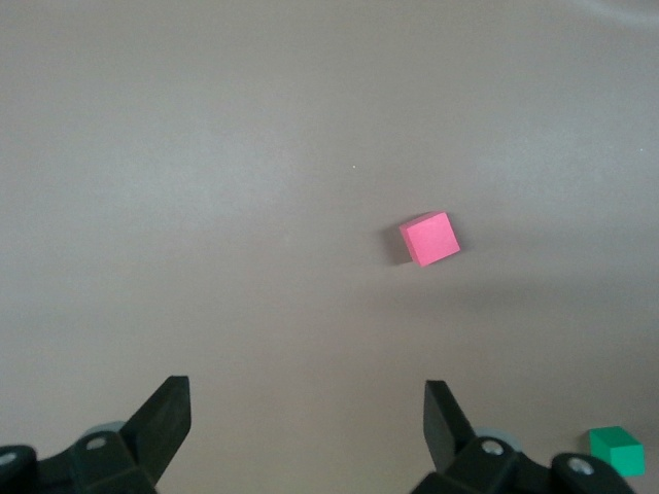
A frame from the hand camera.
How far is the red cube at (430, 237) laterally from where the fingertips are (cm)?
right 14.6 cm
in my own camera frame should I move up or down so I'm pointing straight at the red cube at (430, 237)
up
